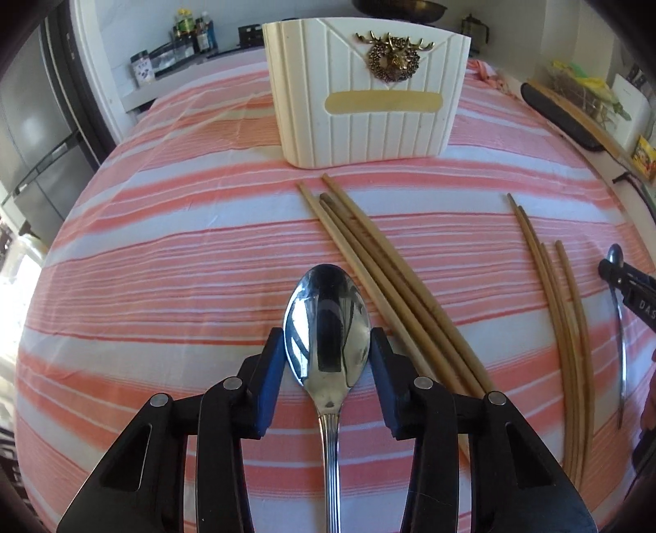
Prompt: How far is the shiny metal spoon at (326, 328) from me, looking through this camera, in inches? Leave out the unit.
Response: 4.0

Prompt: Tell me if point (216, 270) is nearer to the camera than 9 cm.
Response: Nope

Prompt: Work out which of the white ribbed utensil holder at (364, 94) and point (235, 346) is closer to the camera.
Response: point (235, 346)

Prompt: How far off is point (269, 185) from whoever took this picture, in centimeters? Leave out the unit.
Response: 18.6

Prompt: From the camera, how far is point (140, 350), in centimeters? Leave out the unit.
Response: 11.9

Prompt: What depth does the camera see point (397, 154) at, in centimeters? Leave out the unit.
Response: 19.6

